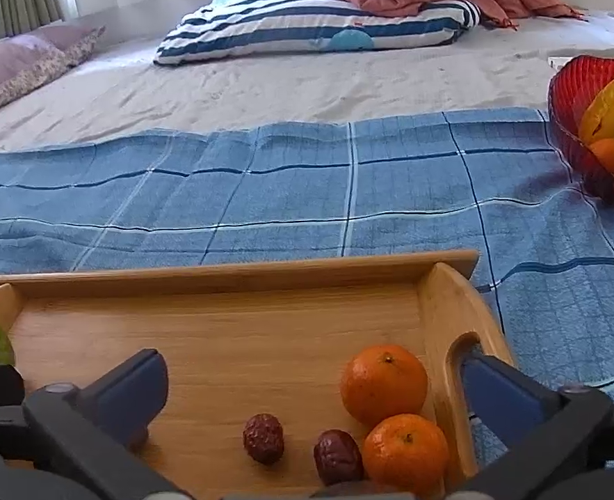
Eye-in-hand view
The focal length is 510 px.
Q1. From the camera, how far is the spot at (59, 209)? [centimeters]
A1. approx. 49.0 cm

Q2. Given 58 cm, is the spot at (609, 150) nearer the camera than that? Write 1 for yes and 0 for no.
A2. 1

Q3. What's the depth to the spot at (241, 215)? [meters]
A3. approx. 0.444 m

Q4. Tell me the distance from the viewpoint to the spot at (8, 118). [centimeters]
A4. approx. 95.6 cm

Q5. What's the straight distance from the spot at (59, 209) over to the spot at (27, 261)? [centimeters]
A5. approx. 8.8 cm

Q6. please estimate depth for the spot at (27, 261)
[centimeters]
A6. approx. 41.9 cm

